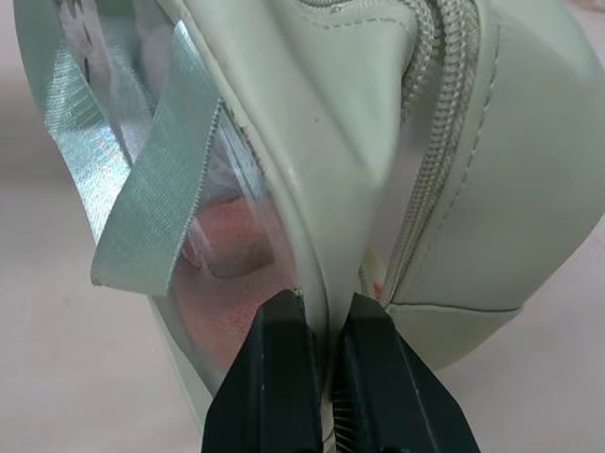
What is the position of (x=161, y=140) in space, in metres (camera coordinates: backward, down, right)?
(-0.100, -0.018, -0.029)

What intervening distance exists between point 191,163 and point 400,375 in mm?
56

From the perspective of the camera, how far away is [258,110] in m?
0.076

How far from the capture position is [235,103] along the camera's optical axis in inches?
3.07

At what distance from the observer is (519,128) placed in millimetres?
90

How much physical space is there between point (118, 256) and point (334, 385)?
0.076 m

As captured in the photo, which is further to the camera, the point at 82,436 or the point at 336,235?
the point at 82,436

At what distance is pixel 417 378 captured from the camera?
0.069m

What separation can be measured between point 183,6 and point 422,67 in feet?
0.135

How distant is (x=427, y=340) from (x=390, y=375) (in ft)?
0.191

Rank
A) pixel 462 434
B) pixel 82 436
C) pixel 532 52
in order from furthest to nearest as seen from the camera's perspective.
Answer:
pixel 82 436
pixel 532 52
pixel 462 434

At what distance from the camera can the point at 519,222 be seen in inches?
4.07

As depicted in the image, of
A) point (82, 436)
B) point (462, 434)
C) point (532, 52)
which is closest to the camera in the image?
point (462, 434)

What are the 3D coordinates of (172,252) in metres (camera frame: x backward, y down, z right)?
(-0.121, 0.006, -0.032)

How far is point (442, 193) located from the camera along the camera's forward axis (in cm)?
9.2

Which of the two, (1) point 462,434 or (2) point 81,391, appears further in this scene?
(2) point 81,391

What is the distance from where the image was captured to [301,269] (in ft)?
0.250

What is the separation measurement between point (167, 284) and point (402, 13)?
8.6 cm

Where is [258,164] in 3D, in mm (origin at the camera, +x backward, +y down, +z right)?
(-79, -10, -7)

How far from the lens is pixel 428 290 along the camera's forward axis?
0.358 ft

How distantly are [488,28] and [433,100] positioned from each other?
13mm

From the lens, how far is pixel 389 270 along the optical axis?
0.099m

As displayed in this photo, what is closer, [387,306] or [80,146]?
[387,306]
